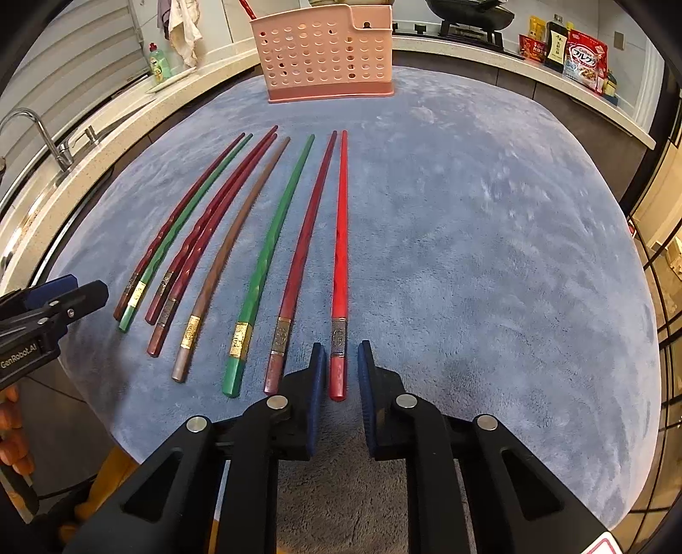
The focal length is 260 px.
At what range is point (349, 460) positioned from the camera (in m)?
0.10

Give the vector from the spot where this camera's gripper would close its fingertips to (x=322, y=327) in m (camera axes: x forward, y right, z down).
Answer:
(0.005, -0.011, -0.015)

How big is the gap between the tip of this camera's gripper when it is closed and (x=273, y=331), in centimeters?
4.0

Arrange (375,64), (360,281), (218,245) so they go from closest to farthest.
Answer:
1. (360,281)
2. (218,245)
3. (375,64)

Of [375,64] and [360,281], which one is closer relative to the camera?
[360,281]

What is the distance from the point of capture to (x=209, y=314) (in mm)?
143

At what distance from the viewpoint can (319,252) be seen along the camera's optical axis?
0.16m

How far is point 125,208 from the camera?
22.2 cm

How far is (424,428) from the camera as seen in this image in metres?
0.06

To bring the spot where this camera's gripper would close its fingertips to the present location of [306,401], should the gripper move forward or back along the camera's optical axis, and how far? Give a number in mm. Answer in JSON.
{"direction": "back", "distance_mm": 49}

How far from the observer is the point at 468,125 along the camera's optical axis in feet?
0.79

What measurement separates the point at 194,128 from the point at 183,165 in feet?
0.44

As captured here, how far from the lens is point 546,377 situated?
10.5cm

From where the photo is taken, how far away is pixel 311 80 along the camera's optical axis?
0.929 feet

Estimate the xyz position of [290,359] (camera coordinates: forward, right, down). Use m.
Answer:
(0.127, -0.026, 0.037)

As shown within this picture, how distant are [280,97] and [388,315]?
36.3 cm

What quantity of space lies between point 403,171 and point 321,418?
0.600ft

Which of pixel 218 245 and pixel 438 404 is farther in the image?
pixel 218 245

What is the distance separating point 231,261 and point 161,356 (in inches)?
3.04

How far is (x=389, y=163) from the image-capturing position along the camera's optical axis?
0.20 m

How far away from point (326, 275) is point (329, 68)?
307mm

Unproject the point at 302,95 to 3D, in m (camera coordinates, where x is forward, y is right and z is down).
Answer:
(0.305, -0.057, -0.274)

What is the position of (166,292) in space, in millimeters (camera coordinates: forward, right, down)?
(153, -122, 5)

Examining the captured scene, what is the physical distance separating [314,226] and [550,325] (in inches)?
6.40

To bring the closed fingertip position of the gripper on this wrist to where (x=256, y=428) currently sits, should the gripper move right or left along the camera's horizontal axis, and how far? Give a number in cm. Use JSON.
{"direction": "left", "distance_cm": 2.6}

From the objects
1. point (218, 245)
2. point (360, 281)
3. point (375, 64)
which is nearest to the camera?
point (360, 281)
